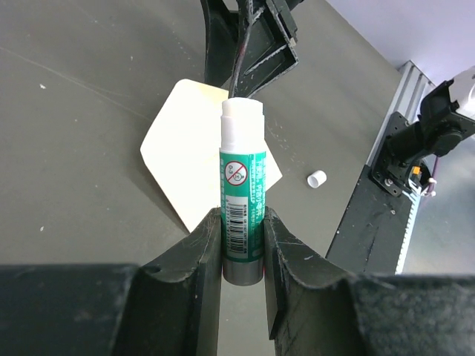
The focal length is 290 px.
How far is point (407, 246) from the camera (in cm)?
47.4
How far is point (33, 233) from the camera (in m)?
0.27
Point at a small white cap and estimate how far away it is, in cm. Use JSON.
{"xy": [317, 178], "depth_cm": 42.3}
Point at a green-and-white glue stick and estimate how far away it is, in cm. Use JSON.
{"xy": [243, 144], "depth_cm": 11.4}
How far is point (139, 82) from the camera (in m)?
0.37
